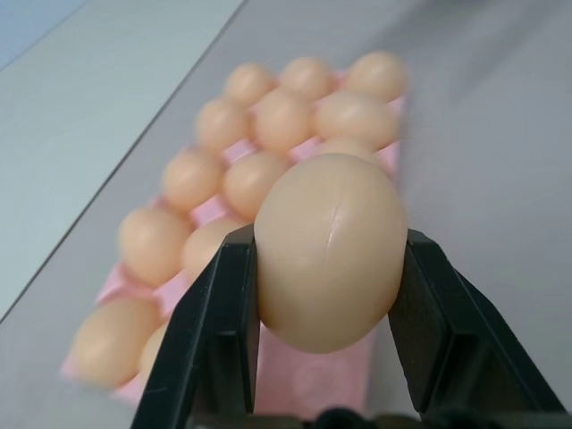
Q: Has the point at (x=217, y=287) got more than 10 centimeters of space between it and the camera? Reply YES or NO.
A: NO
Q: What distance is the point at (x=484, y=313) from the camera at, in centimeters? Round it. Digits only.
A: 7
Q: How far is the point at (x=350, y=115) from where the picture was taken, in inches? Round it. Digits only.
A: 8
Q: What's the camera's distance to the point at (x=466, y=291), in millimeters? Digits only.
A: 69
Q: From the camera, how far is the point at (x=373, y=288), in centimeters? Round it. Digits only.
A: 8
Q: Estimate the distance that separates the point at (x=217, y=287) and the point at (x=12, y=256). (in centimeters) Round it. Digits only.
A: 28
